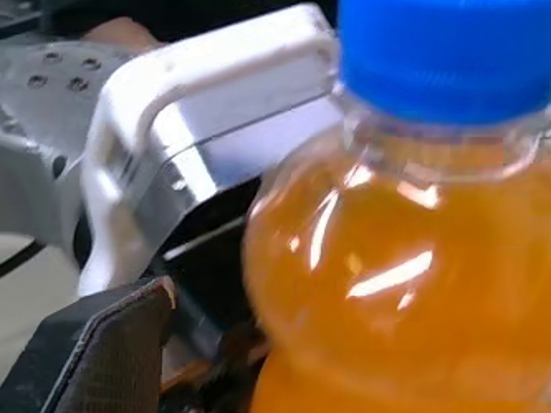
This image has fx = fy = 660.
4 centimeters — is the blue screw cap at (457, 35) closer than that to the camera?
no
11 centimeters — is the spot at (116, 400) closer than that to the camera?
yes
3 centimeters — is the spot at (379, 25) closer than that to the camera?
no
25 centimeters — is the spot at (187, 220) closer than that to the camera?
yes
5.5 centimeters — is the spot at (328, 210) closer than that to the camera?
no
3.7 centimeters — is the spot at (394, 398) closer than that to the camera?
no
